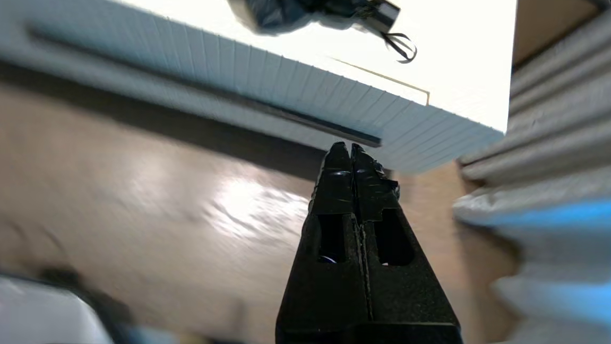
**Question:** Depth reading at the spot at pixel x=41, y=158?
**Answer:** approximately 74.4 cm

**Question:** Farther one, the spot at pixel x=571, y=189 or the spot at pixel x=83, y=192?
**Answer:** the spot at pixel x=83, y=192

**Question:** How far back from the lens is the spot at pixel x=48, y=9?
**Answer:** approximately 47.8 cm

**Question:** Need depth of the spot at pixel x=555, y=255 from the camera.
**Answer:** approximately 81.6 cm

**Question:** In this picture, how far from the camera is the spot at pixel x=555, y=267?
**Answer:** approximately 80.1 cm

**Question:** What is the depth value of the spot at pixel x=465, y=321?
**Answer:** approximately 84.7 cm

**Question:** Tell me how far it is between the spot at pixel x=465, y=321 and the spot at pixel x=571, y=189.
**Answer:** approximately 42.7 cm

